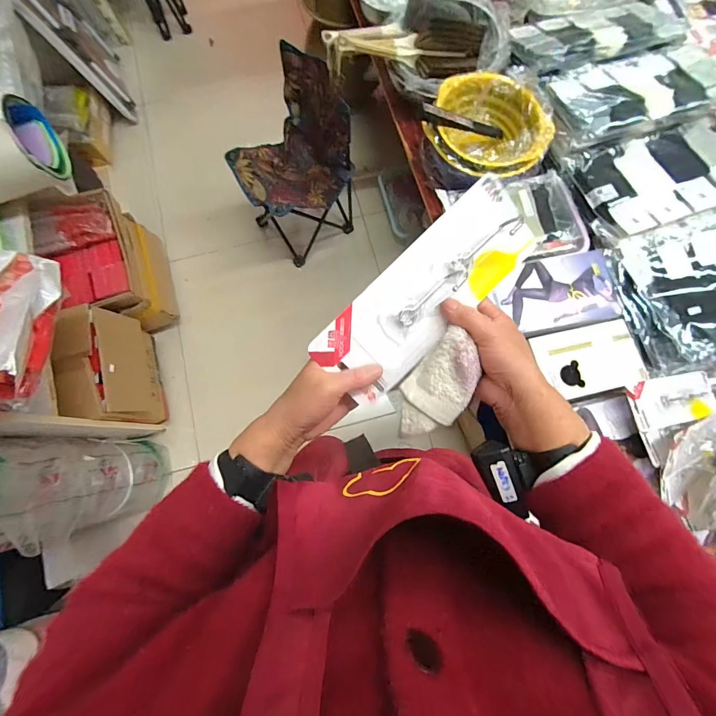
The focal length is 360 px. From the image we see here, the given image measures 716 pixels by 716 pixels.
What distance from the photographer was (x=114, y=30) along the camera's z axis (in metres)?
1.729

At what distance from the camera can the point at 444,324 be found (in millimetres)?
352

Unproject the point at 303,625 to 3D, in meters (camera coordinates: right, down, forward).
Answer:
(-0.026, 0.126, 0.170)

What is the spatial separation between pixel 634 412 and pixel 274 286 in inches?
47.67

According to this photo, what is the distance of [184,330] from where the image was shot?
4.482ft

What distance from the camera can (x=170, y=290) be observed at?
139.9 centimetres

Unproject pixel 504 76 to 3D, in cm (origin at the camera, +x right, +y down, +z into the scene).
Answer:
(35.7, -68.4, 87.7)

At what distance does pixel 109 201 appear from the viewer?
1191 millimetres

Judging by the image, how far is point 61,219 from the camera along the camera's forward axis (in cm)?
113.3

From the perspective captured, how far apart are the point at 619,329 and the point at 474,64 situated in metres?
0.804

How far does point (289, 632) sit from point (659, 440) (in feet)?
2.529

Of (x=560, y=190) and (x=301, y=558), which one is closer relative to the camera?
(x=301, y=558)

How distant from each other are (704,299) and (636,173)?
1.085ft

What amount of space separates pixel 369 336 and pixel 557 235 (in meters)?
0.712

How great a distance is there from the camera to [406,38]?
0.956 m

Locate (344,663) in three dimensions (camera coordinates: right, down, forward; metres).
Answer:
(-0.006, 0.133, 0.157)

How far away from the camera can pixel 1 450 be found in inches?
28.35

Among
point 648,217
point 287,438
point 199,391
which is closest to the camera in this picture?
point 287,438

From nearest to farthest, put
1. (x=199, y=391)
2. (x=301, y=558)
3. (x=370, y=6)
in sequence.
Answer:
(x=301, y=558) < (x=370, y=6) < (x=199, y=391)

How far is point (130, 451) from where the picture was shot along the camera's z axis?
1.135 m

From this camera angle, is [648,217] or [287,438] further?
[648,217]

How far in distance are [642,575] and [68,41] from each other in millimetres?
2121

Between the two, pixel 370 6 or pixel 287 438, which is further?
pixel 370 6
